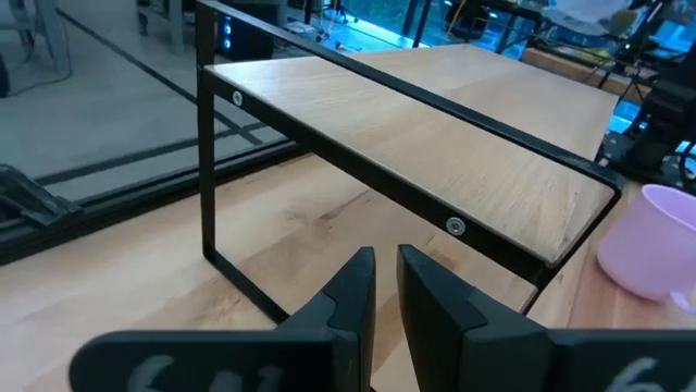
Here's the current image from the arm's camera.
Measured against the claw, the cup at [646, 252] lies right.
Looking down the gripper's axis, the fingertips are behind the cup at [646, 252] by 20 cm.
